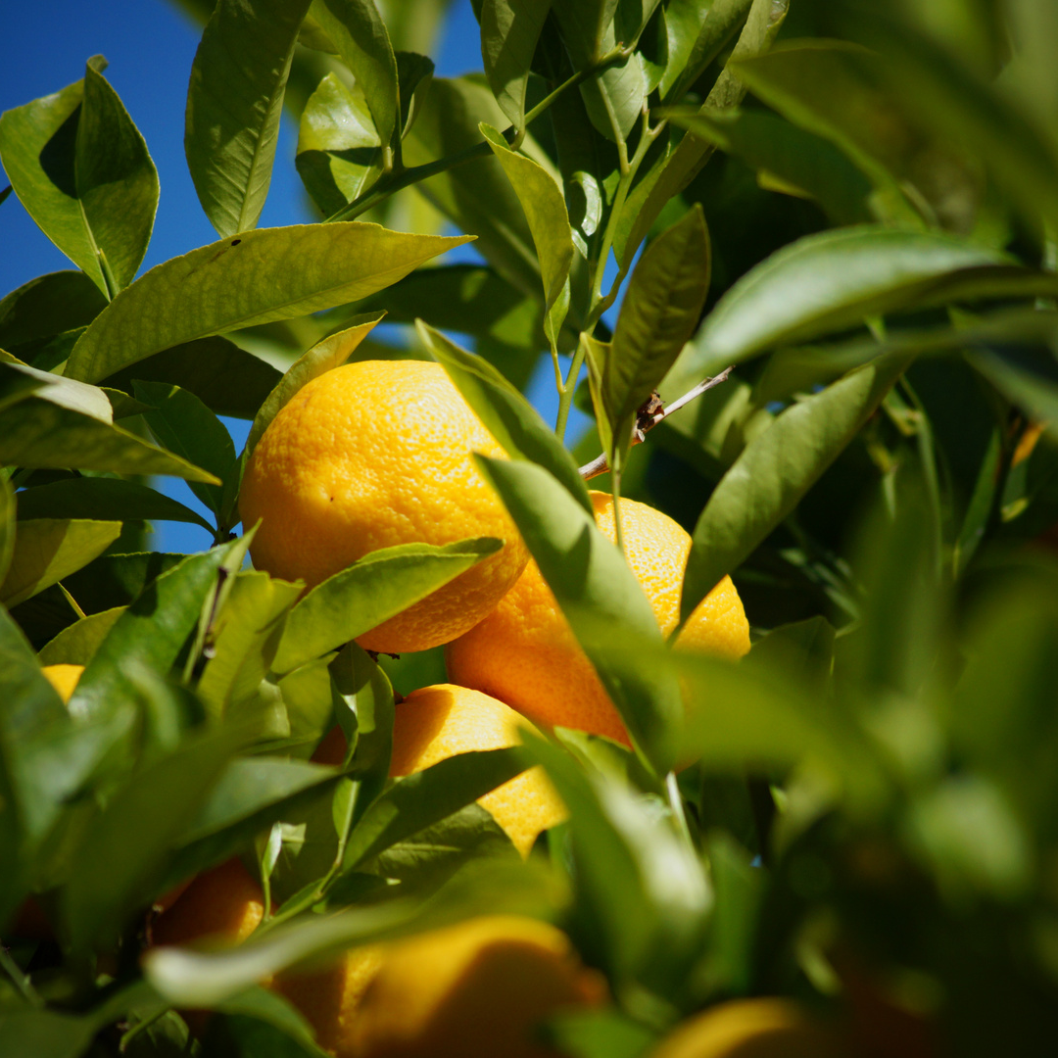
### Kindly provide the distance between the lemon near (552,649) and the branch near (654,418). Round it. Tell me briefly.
7 cm

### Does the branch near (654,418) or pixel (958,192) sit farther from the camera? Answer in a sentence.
The branch near (654,418) is further.

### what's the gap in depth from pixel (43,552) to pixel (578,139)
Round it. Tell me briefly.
Looks like 8 cm.

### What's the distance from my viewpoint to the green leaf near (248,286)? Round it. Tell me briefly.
Estimated at 28 cm.

